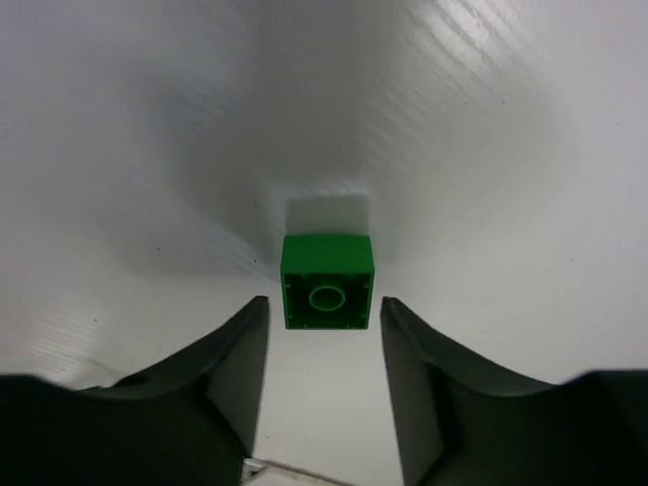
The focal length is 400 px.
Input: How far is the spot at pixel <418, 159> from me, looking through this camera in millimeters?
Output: 129 mm
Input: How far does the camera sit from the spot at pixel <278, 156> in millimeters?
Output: 127 mm
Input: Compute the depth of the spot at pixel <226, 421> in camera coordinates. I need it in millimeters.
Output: 83 mm
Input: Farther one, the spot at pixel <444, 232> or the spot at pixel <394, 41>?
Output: The spot at pixel <444, 232>
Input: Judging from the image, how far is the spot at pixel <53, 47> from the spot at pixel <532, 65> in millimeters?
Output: 131 mm
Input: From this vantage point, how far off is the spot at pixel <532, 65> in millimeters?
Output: 110 mm
